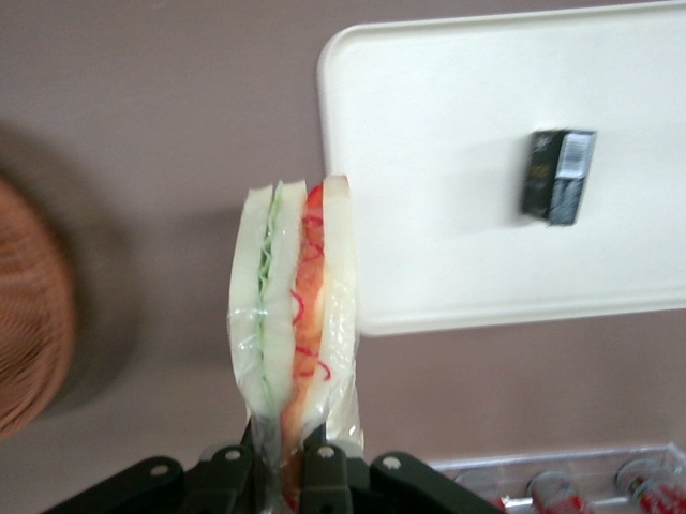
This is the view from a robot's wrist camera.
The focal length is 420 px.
<question>What's the z-distance of the tray at (429, 119) from the camera?</question>
<answer>The camera is 0.351 m from the tray at (429, 119).</answer>
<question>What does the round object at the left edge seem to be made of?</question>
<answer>It seems to be made of woven wicker or a similar woven material.</answer>
<question>The sandwich at (295, 304) closer than 0.3 m to the lens? Return a boolean.</question>
<answer>True</answer>
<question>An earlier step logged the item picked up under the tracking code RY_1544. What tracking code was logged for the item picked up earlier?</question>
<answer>RY_1544</answer>
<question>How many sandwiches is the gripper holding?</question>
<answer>Just one</answer>
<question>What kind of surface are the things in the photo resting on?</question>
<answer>They rest on a plain, flat surface of a dull brownish-grey colour.</answer>
<question>What's the camera depth reading for point (16, 348)?</question>
<answer>0.370 m from the camera.</answer>
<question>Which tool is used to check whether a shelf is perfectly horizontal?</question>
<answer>A spirit level</answer>
